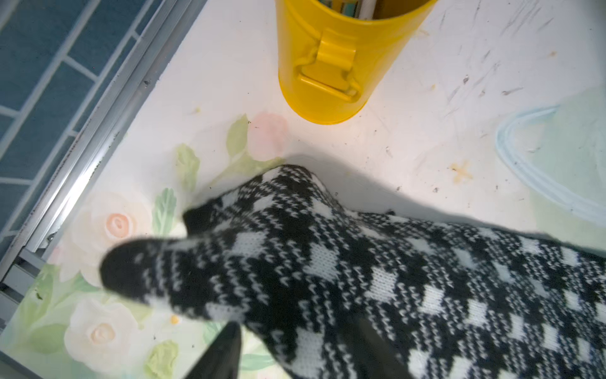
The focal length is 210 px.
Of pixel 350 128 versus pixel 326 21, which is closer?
pixel 326 21

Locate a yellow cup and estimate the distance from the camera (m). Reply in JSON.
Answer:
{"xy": [327, 65], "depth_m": 0.117}

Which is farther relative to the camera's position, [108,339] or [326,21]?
[108,339]

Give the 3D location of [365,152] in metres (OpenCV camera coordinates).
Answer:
(0.066, -0.044, 0.206)

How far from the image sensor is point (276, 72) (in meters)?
0.205

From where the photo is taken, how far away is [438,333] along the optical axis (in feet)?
0.551

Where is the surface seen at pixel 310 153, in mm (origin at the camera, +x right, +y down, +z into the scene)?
(13, -43, 205)

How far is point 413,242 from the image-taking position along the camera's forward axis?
17.6 centimetres

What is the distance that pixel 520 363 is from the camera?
177 millimetres

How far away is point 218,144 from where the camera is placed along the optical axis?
0.204 m

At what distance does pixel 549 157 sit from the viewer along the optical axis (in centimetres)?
21.2

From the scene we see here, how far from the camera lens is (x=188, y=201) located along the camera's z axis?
203 millimetres

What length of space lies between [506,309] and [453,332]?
0.193 ft

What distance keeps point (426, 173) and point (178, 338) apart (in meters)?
0.282

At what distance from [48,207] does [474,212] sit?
0.411m

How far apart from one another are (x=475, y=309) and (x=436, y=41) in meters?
0.237

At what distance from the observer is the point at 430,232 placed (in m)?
0.187
